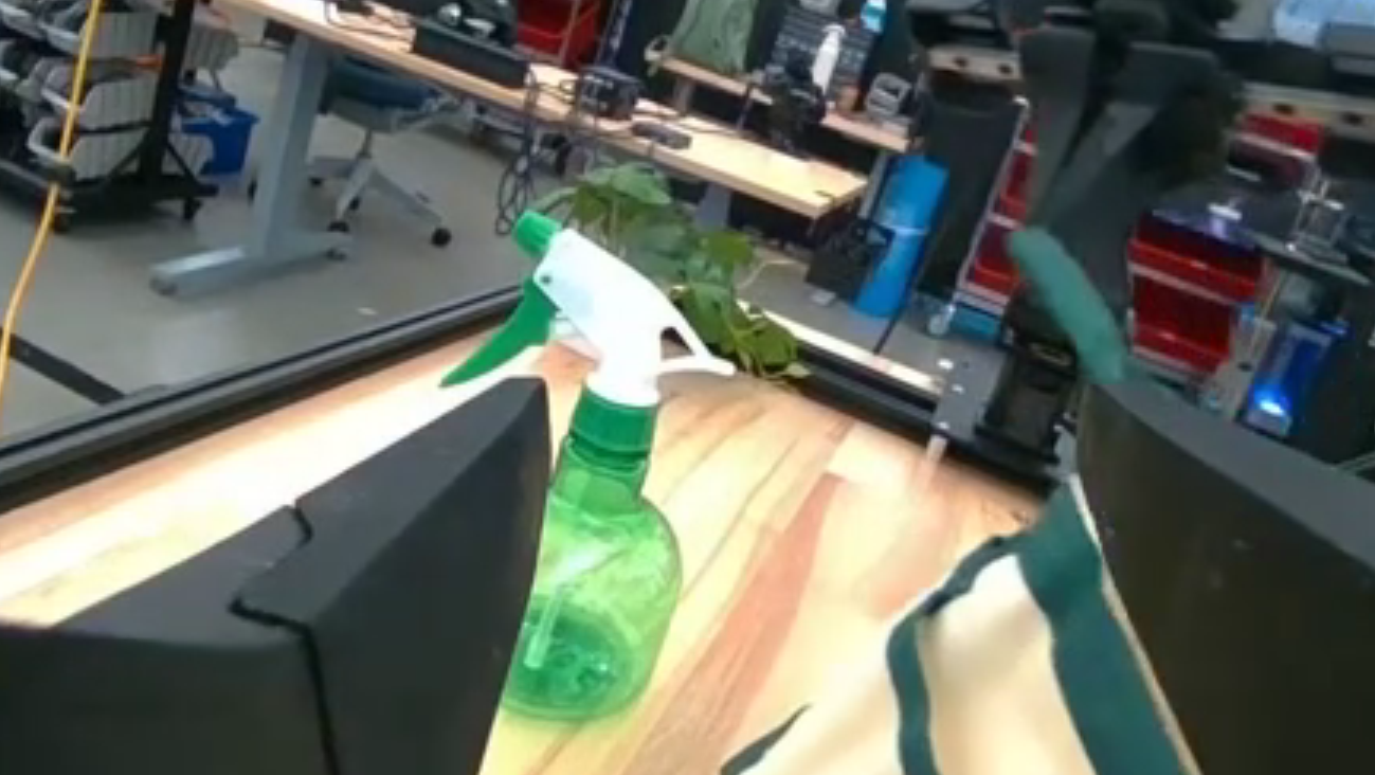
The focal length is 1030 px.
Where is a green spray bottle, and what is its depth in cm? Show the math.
Location: (604, 592)
Edge pixels: (511, 706), (616, 258)
Apparent span = sqrt((616 - 511)^2 + (706 - 258)^2) = 460 px
Actual span ≈ 16.5 cm
Depth = focal length * actual span / apparent span = 1030 * 16.5 / 460 = 36.9 cm
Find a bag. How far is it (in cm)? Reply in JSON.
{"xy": [716, 20], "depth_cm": 397.5}
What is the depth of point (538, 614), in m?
0.364
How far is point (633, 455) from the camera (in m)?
0.371
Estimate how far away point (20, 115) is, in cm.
294.3
